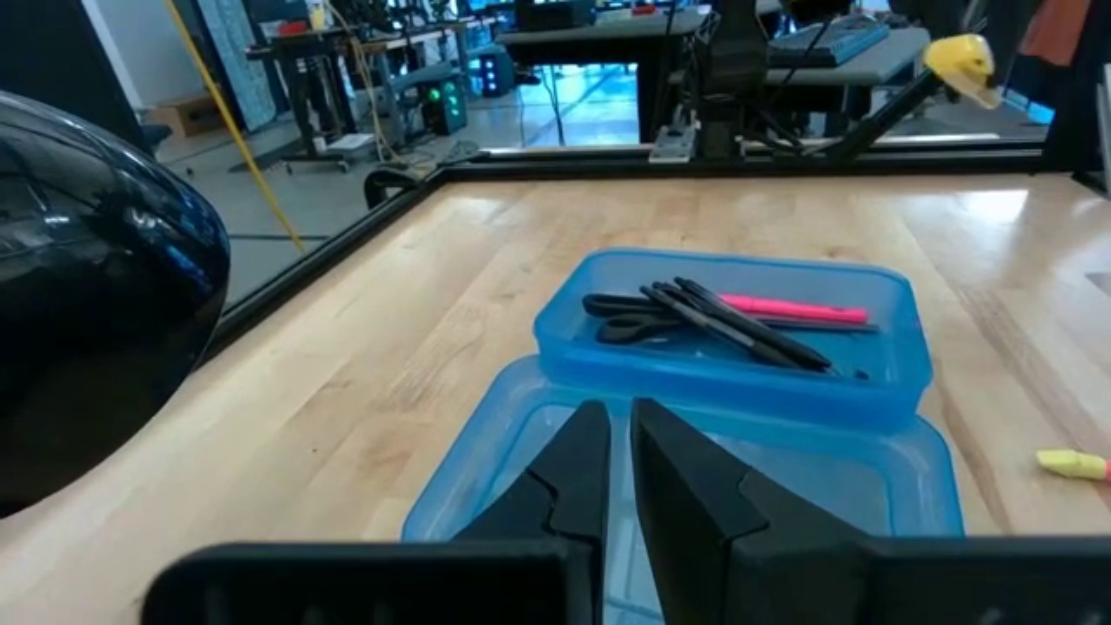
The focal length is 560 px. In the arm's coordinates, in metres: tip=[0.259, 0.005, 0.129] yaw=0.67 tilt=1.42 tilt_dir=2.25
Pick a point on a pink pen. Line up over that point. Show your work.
Pink pen: at (790, 311)
Where the gripper would land: below the image
Offset right in the image ≈ 0.138 m
Offset up in the image ≈ 0.253 m
Image right, in the arm's axes = (cos(yaw), sin(yaw)) = (cos(0.67), sin(0.67)) = (0.784, 0.621)
Image up, in the arm's axes = (-sin(yaw), cos(yaw)) = (-0.621, 0.784)
Move = offset right × image right + offset up × image up = 0.138 × (0.784, 0.621) + 0.253 × (-0.621, 0.784) = (-0.049, 0.284) m
Goal = tip + move = (0.259, 0.005) + (-0.049, 0.284) = (0.210, 0.289) m
Distance to move = √((-0.049)² + 0.284²) = 0.288 m
Lined up already (within 0.02 m)? 0.288 ≥ 0.02, so no
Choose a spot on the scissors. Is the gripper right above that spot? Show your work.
Scissors: at (646, 316)
Where the gripper would land: below the image
Offset right in the image ≈ 0.039 m
Offset up in the image ≈ 0.256 m
Image right, in the arm's axes = (cos(yaw), sin(yaw)) = (cos(0.67), sin(0.67)) = (0.784, 0.621)
Image up, in the arm's axes = (-sin(yaw), cos(yaw)) = (-0.621, 0.784)
Move = offset right × image right + offset up × image up = 0.039 × (0.784, 0.621) + 0.256 × (-0.621, 0.784) = (-0.128, 0.225) m
Goal = tip + move = (0.259, 0.005) + (-0.128, 0.225) = (0.131, 0.230) m
Distance to move = √((-0.128)² + 0.225²) = 0.259 m
Lined up (within 0.02 m)? 0.259 ≥ 0.02, so no
